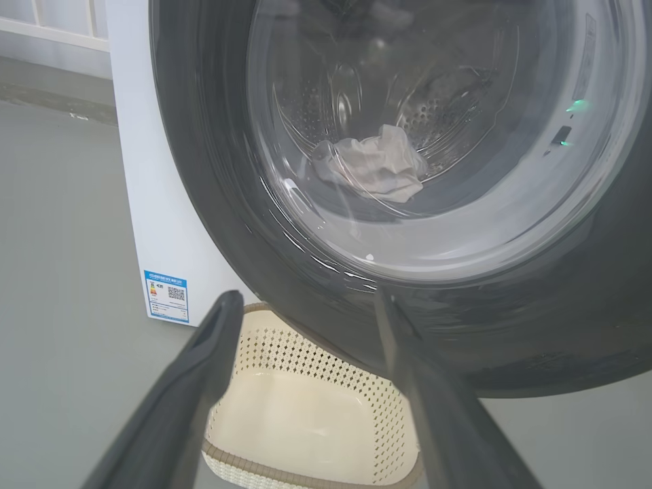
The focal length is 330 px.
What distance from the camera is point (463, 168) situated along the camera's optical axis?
1.288ft

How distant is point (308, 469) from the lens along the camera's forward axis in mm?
441

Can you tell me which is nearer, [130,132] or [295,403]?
[130,132]

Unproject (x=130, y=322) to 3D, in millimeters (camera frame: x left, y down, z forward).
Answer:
(320, 128, 535)

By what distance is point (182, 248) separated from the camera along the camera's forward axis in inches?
17.14

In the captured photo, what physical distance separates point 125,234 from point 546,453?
0.851 meters

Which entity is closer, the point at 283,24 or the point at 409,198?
the point at 283,24

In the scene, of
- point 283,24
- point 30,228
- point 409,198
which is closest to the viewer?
point 283,24

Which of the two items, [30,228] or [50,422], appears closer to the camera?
[50,422]

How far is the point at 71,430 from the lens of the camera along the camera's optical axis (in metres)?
0.400

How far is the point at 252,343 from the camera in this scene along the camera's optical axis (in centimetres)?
49.5

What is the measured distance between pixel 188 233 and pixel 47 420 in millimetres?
294

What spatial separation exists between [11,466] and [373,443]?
448 mm

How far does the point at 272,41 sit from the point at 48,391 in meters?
0.515

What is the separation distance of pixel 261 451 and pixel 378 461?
161mm

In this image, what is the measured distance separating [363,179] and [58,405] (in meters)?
0.491

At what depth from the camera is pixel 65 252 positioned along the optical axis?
0.606 m

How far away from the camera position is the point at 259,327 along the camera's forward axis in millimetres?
481

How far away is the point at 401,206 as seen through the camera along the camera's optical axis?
415mm

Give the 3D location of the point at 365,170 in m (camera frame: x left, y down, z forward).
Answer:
(-0.049, -0.093, 0.415)

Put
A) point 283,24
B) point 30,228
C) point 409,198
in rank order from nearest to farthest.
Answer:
point 283,24 < point 409,198 < point 30,228

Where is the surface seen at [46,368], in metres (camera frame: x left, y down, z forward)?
(0.390, 0.174, 0.445)

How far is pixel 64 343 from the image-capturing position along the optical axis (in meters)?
0.479
